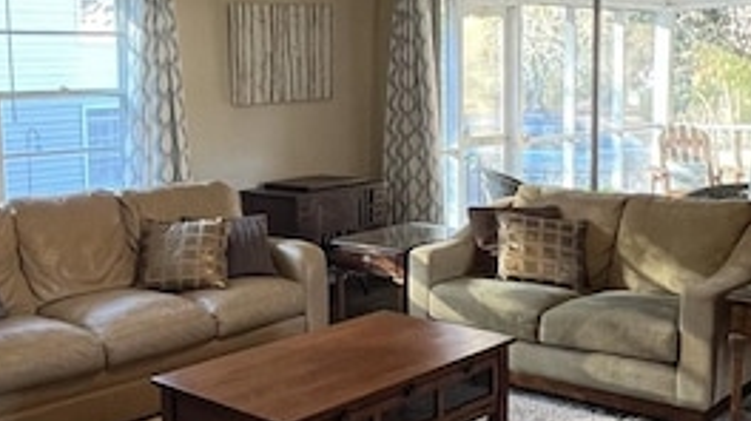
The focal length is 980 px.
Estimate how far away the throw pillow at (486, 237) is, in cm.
484.4
